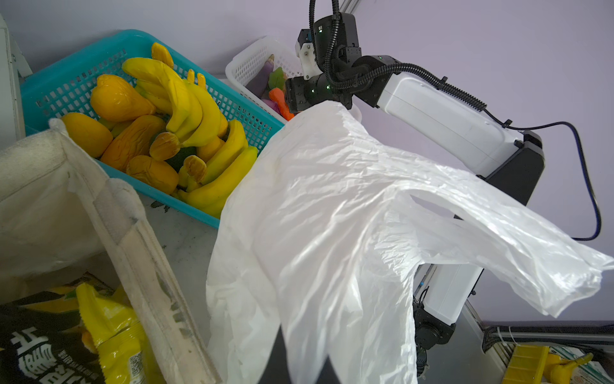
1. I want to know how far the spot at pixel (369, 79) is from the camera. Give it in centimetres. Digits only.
31.7
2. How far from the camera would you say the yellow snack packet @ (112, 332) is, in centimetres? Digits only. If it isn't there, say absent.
19.1
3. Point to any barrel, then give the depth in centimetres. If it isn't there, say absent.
absent
